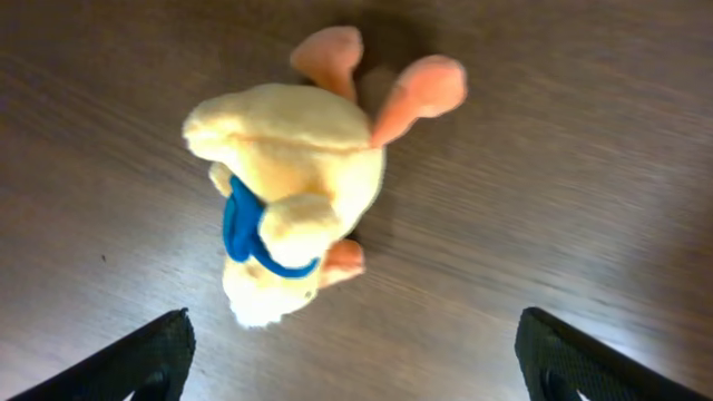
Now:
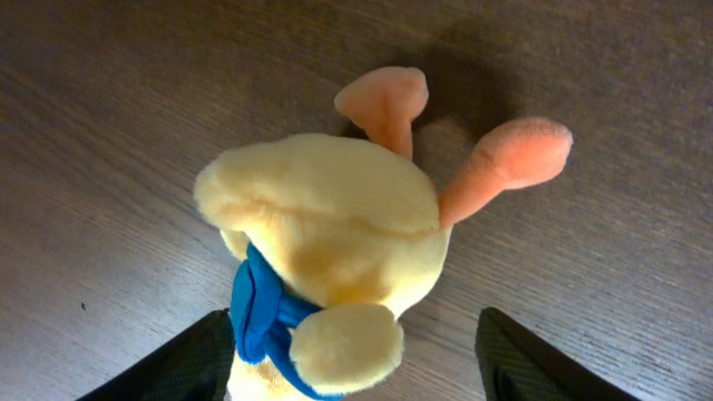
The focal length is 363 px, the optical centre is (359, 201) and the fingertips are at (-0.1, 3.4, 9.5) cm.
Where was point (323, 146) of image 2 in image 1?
[277, 91]
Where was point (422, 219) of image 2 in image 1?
[353, 140]
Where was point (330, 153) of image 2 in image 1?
[283, 95]
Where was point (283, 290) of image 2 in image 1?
[256, 202]
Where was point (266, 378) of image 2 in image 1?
[254, 276]
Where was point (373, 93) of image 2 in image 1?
[318, 48]
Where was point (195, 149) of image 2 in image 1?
[183, 113]
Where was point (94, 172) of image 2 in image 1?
[99, 140]
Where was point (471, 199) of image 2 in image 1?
[393, 124]
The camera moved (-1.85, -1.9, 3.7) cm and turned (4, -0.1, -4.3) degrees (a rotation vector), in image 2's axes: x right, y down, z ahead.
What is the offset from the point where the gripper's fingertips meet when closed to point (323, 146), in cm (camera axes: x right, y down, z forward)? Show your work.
Same point in image 1: (277, 91)
Lens distortion: small
Corrected for the turn = (277, 91) rotated by (-4, 0.1, 4.3) degrees = (287, 112)
Shift in x = 287 - 323 = -36 px
Pixels from centre = 287 - 359 = -72 px
Depth = (focal length * move right - pixels from centre * move ahead) / shift = (363 * (-1.85) - (-72) * 3.7) / (-36) = (-671.55 - (-266.4)) / (-36) = -405.15 / (-36) = 11.3 cm
Right of the camera = (x - centre x) * depth / focal length = (323 - 359) * 11.3 / 363 = -1.1 cm
Down from the camera = (y - centre y) * depth / focal length = (146 - 201) * 11.3 / 363 = -1.7 cm
From the fingertips = (right, down, depth) - fingertips = (-1.1, -1.7, 11.3) - (-0.1, 3.4, 9.5) = (-1.0, -5.1, 1.8) cm
Between the fingers? no
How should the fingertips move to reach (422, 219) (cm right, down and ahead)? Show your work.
Same point in image 1: (353, 140)
Lens distortion: small
Corrected for the turn = (353, 140) rotated by (-4, 0.1, 4.3) degrees = (357, 166)
Shift in x = 357 - 422 = -65 px
Pixels from centre = 357 - 359 = -2 px
Depth = (focal length * move right - pixels from centre * move ahead) / shift = (363 * (-1.85) - (-2) * 3.7) / (-65) = (-671.55 - (-7.4)) / (-65) = -664.15 / (-65) = 10.2 cm
Right of the camera = (x - centre x) * depth / focal length = (422 - 359) * 10.2 / 363 = 1.8 cm
Down from the camera = (y - centre y) * depth / focal length = (219 - 201) * 10.2 / 363 = 0.5 cm
From the fingertips = (right, down, depth) - fingertips = (1.8, 0.5, 10.2) - (-0.1, 3.4, 9.5) = (1.9, -2.9, 0.7) cm
Between the fingers? no
